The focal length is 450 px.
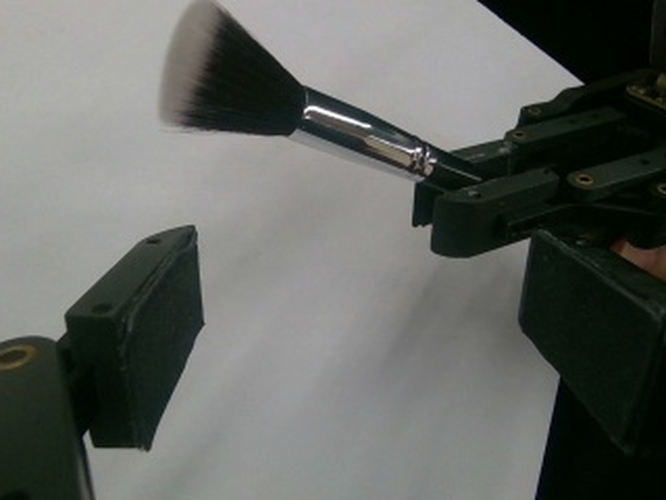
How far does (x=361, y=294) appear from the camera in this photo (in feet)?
0.76

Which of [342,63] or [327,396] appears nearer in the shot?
[327,396]

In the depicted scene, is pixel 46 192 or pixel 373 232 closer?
pixel 46 192

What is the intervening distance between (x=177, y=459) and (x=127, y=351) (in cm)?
11.9

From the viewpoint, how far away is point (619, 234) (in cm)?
15.0

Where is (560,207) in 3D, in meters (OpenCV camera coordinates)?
(0.072, -0.013, 0.145)

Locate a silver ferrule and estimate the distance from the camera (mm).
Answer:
(365, 136), 123 mm

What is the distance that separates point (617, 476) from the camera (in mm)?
236

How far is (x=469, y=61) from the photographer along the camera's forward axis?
1.249 feet

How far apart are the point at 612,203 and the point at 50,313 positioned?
0.20 meters

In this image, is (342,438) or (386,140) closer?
(386,140)

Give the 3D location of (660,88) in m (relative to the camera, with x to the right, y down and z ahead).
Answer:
(0.123, -0.061, 0.173)

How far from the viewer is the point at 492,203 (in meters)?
0.14

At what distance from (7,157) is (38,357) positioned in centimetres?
17.1

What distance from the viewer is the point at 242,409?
7.17 inches

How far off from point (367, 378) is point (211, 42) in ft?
0.54

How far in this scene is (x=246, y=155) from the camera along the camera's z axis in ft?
0.80

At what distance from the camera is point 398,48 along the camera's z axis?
350 millimetres
